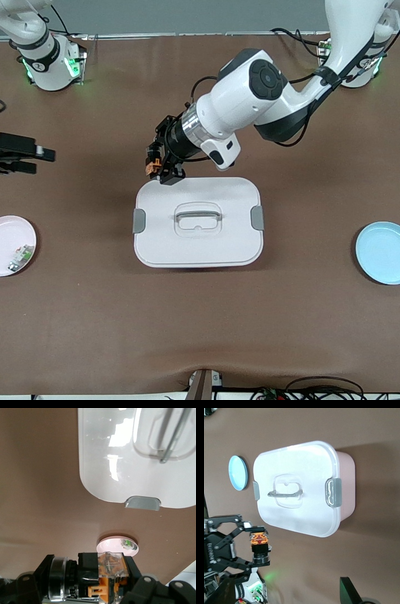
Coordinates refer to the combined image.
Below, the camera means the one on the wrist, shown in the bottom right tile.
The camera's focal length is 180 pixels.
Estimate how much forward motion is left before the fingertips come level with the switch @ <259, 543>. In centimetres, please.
20.7
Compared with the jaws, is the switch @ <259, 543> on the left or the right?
left
